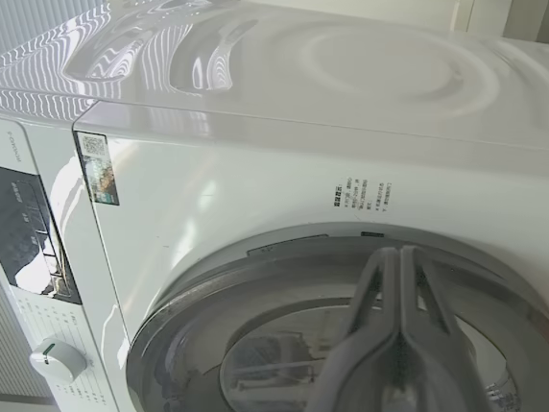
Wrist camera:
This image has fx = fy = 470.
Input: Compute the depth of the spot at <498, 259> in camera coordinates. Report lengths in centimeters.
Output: Close to 39.5 cm.
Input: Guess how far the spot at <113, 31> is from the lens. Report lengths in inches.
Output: Looks like 23.5 in.
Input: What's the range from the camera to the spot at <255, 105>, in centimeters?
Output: The spot at <255, 105> sits about 44.3 cm away.
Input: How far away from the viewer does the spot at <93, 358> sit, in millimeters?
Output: Its depth is about 553 mm.
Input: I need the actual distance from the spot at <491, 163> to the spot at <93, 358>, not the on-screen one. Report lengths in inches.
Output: I get 18.1 in.
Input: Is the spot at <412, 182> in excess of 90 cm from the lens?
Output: No
